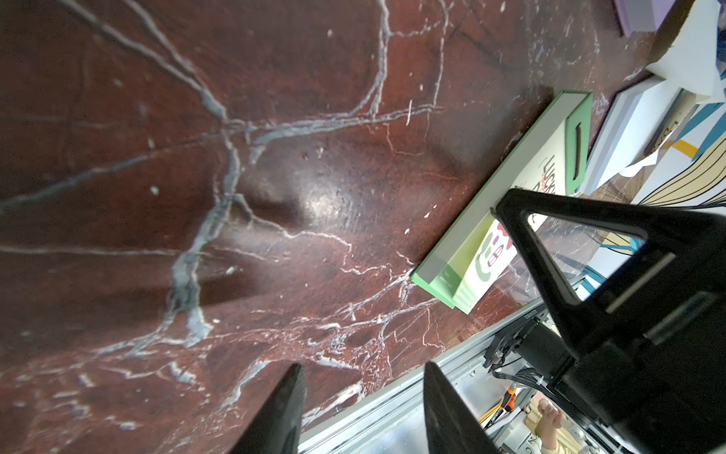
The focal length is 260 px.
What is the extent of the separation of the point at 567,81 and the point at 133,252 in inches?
9.43

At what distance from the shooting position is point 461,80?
0.381 feet

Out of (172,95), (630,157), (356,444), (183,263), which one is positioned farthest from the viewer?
(630,157)

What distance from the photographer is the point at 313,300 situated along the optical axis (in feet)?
0.433

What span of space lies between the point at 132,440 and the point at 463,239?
18.5 cm

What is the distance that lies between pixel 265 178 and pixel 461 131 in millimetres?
98

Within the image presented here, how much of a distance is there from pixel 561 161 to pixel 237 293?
216 mm

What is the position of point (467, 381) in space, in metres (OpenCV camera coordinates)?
(0.159, 0.219, 0.398)

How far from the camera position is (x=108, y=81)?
5.9cm

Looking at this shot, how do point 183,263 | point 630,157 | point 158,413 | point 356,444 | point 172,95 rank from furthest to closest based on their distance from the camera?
1. point 630,157
2. point 356,444
3. point 158,413
4. point 183,263
5. point 172,95

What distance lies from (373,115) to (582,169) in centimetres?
19.6

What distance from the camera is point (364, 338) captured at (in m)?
0.179

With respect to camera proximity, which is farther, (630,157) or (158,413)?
(630,157)

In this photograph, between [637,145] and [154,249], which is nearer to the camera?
[154,249]

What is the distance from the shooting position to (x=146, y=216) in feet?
0.247

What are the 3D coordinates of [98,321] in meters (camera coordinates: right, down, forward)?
(-0.082, 0.028, 0.081)

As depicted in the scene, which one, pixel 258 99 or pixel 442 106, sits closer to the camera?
pixel 258 99

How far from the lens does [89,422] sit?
0.096 m

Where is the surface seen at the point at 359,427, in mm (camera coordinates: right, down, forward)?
(-3, 178, 250)

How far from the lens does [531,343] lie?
0.421 meters

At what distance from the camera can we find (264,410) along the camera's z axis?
72 millimetres

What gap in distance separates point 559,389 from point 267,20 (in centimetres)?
51.2

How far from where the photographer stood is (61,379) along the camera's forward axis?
8.3 cm
